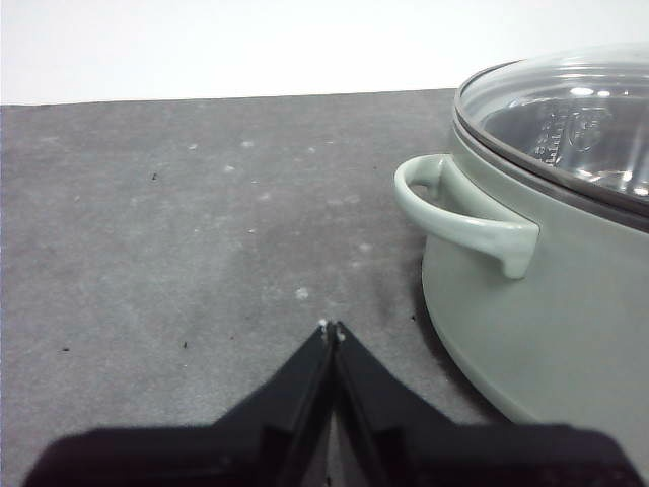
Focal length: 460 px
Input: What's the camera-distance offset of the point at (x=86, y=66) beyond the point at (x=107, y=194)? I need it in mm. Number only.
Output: 226
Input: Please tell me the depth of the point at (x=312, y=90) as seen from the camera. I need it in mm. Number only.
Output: 747
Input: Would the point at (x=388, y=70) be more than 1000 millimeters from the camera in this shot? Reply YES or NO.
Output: NO.
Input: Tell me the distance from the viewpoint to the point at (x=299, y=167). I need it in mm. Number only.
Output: 509
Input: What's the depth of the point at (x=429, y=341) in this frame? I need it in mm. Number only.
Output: 290
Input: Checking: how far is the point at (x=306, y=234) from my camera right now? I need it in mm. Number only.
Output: 394
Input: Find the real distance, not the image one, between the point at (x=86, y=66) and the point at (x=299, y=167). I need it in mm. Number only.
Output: 414
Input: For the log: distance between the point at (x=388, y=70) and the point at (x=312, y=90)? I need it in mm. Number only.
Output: 127
